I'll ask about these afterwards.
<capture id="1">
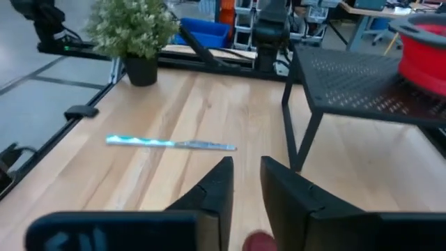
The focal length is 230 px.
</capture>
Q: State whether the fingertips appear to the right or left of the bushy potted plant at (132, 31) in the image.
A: right
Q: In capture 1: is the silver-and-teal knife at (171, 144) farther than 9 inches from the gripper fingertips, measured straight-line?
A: Yes
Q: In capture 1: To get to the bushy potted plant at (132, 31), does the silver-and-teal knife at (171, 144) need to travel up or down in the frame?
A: up
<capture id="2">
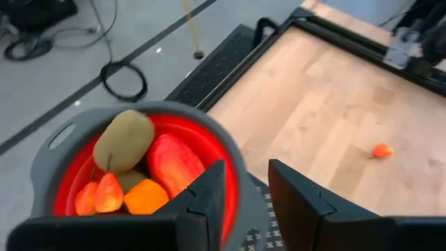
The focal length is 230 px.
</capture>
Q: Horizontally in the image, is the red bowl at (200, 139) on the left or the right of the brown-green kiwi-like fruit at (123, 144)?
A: right
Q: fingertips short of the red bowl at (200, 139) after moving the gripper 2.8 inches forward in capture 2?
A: Yes
